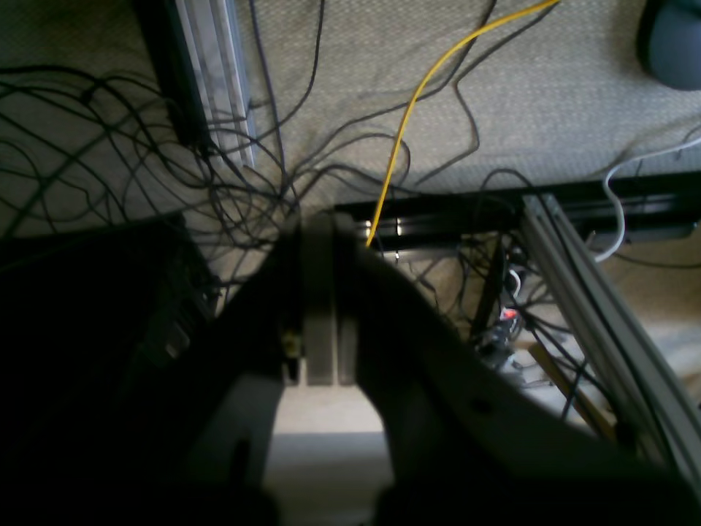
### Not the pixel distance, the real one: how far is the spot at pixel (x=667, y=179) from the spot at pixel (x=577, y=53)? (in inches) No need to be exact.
13 in

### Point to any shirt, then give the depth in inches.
not visible

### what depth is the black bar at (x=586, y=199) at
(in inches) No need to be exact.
30 in

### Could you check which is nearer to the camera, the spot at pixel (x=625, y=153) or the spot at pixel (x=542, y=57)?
the spot at pixel (x=542, y=57)

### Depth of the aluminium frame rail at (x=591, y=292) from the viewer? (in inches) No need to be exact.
24 in

